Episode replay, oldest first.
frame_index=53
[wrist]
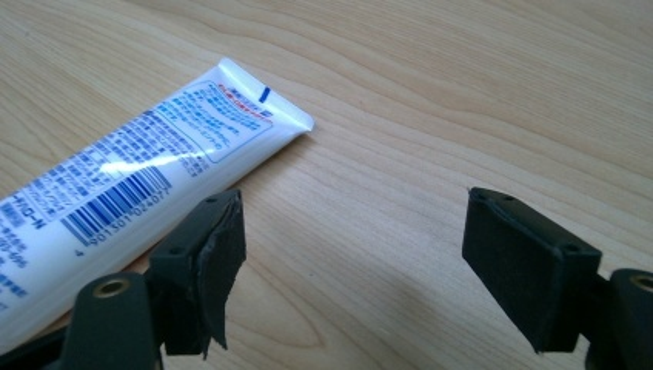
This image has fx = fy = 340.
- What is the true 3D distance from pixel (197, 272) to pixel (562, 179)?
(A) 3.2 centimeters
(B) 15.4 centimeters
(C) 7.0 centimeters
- B
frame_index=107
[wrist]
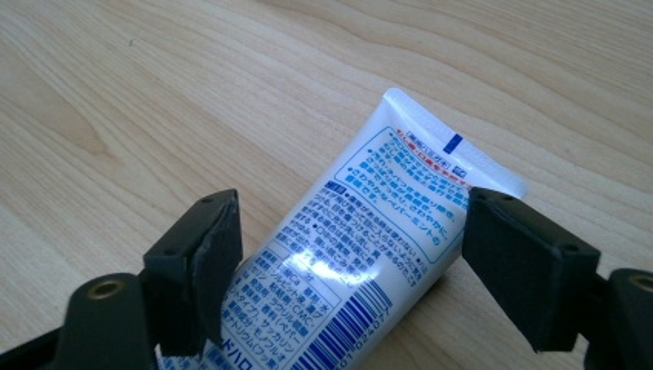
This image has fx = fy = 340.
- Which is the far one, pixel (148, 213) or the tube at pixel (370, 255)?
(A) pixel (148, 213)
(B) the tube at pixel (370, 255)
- A
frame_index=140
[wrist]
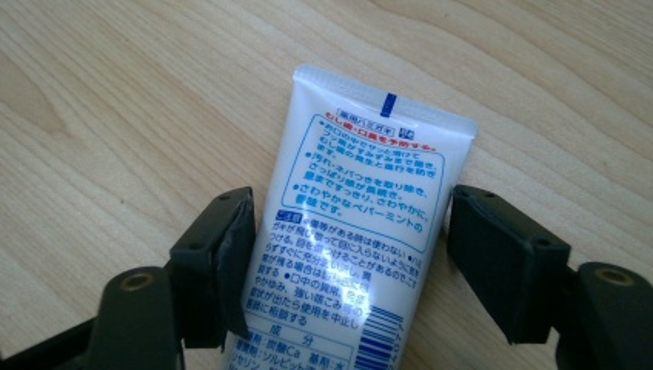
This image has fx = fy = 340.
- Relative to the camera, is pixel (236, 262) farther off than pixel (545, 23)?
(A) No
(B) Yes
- A
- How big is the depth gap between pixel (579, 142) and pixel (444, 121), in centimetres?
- 2.4 centimeters.
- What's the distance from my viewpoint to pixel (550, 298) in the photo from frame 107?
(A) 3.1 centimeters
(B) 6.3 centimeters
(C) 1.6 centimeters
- B
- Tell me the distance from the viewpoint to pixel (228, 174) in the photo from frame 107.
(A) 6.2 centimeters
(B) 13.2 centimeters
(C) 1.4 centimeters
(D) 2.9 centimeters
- B
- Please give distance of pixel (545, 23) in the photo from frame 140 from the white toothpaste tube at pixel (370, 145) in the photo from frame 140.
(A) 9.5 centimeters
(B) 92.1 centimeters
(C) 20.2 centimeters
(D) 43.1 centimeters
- A
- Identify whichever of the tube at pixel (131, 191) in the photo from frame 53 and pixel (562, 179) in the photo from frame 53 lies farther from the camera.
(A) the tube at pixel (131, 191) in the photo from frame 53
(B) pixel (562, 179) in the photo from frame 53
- B
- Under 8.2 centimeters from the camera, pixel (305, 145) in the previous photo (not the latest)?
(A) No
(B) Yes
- A
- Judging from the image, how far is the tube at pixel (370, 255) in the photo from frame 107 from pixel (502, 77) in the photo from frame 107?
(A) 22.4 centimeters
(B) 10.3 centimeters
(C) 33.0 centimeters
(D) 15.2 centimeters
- B
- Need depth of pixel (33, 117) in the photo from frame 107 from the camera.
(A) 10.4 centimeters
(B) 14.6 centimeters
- B
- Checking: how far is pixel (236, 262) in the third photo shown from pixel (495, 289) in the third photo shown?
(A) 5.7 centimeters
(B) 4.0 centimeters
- A
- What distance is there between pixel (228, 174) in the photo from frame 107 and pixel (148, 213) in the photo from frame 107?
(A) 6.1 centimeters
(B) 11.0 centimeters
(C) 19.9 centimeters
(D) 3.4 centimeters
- D
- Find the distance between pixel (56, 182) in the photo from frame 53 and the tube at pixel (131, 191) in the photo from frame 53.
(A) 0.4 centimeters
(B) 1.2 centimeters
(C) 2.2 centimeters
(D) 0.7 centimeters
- C
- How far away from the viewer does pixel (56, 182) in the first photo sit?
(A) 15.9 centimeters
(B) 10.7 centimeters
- B
